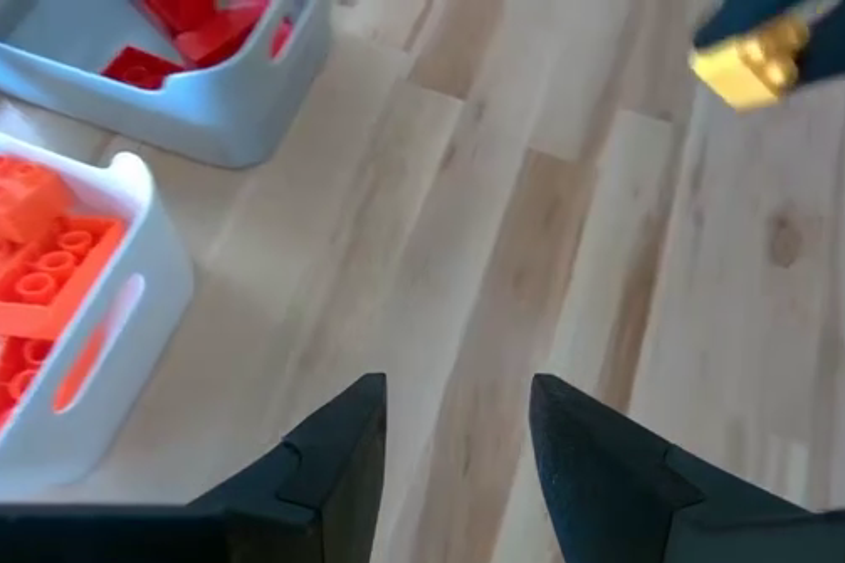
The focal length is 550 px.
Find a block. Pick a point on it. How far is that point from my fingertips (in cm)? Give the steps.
Where the fingertips would meet: pixel (467, 402), depth ≈ 11.0 cm
Block: pixel (746, 68), depth ≈ 19.4 cm
Ahead = object depth - fingertip depth = 19.4 - 11.0 = 8.4 cm
Right of the fingertips ≈ 10.8 cm
Down from the fingertips ≈ -10.5 cm
Distance = √(ahead² + right² + down²) = √(8.4² + 10.8² + (-10.5)²) = 17.2 cm
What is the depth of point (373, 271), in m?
0.282
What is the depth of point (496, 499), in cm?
24.6
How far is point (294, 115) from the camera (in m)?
0.313
